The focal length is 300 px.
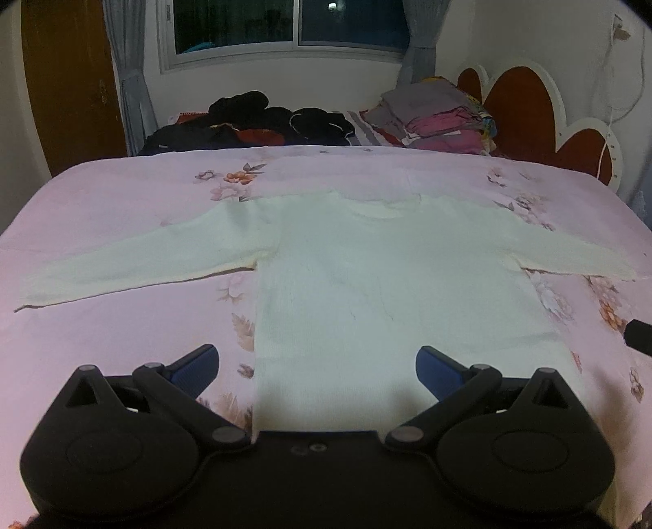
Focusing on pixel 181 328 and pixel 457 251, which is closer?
pixel 181 328

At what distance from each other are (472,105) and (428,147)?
41.3 cm

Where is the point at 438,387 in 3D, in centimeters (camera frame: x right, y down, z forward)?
(5.0, 4.7, 11.5)

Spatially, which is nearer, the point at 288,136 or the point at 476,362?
the point at 476,362

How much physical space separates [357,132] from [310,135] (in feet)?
1.229

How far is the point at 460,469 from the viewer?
0.149 feet

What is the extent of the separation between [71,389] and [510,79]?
194.3cm

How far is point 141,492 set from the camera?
0.037 m

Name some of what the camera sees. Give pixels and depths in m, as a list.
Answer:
- pink floral bed [122,203]: 0.448 m

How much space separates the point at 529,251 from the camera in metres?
0.419

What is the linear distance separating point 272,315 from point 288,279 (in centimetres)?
5.4

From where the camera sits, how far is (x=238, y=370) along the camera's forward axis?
26.3 centimetres

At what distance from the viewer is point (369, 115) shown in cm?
170.4

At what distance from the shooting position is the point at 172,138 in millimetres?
1037

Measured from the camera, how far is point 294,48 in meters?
1.539

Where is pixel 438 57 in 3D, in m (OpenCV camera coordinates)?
(0.818, -1.508, 1.566)

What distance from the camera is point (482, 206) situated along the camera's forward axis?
0.499m

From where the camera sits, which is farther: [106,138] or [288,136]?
[106,138]
